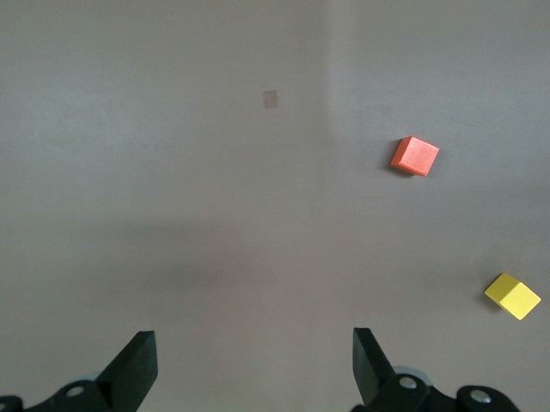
Prompt: In tool terms, how much left/right and up/down until the tool tip points at the red block? Answer in inches.
Response: 8.9 in right, then 4.6 in up

Prompt: Work out how far the red block is from the camera's viewpoint. Answer in inches.
Response: 20.6 in

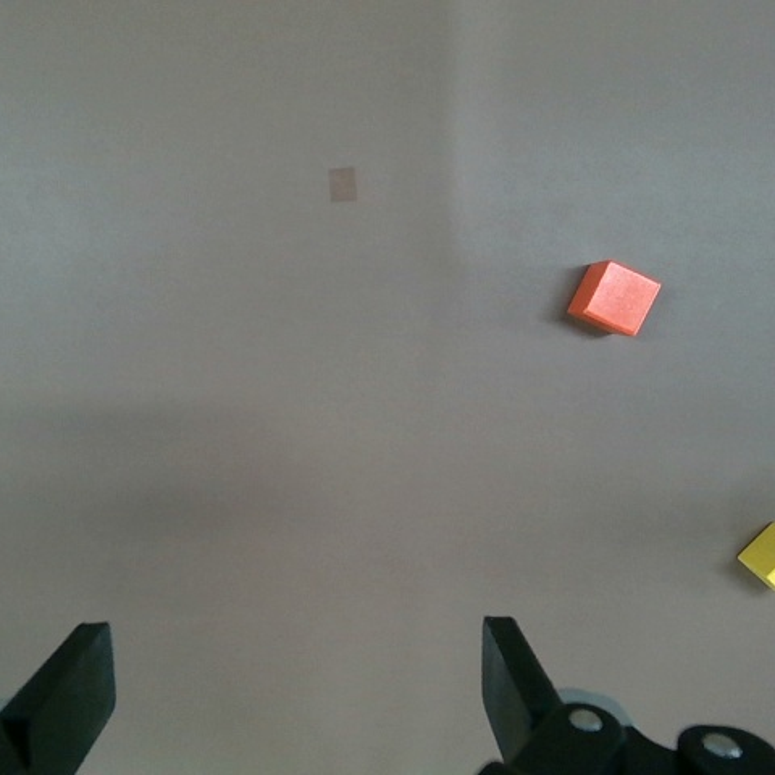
Prompt: In tool terms, how much left/right and up/down until the tool tip points at the red block? Answer in inches.
Response: 9.3 in right, then 4.4 in up

Prompt: Work out how far the red block is from the camera's viewpoint. Answer in inches.
Response: 20.4 in

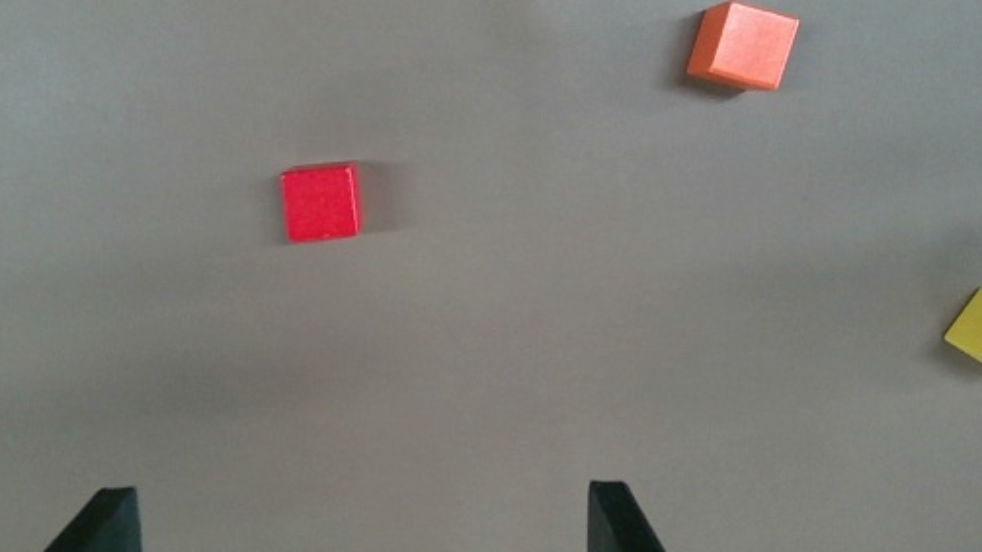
Prompt: In tool terms, how much left/right and up/down until the tool tip points at the red block located at 321,194? Answer in inches.
Response: 2.2 in left, then 1.7 in up

Prompt: Work out how far the red block located at 321,194 is from the camera's viewpoint. Answer in inches.
Response: 20.3 in

